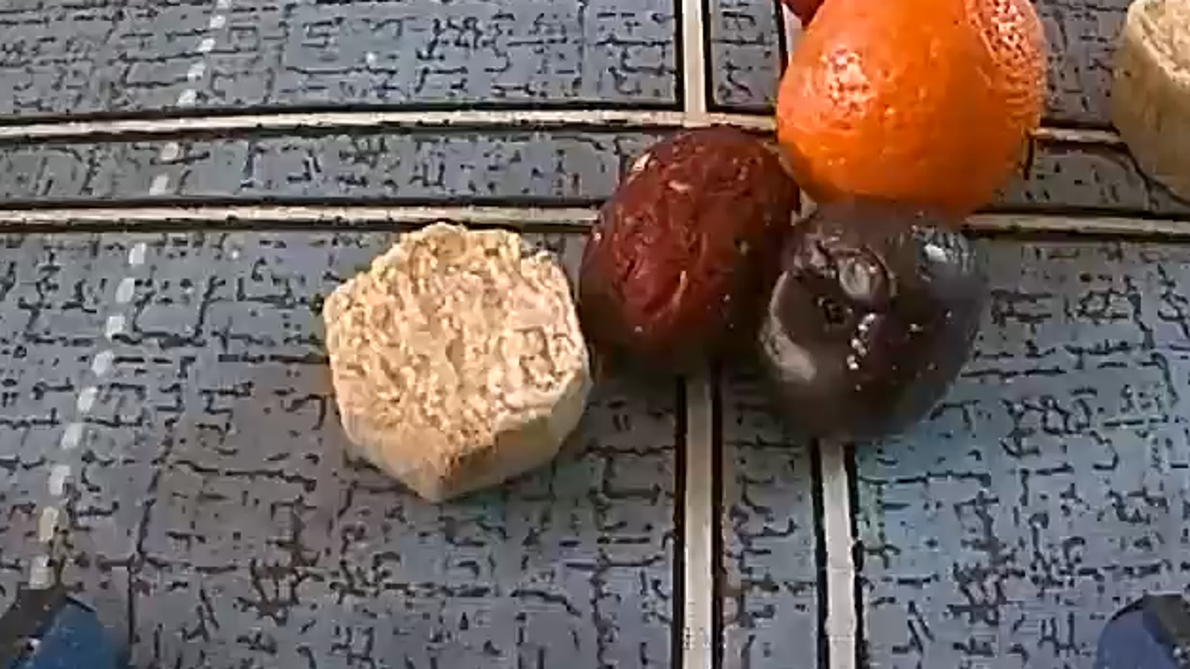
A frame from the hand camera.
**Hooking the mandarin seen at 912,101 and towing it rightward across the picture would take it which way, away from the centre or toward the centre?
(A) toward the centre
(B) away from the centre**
B

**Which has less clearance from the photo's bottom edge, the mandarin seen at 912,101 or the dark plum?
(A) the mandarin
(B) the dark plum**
B

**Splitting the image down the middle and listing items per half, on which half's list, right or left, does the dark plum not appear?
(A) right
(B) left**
B

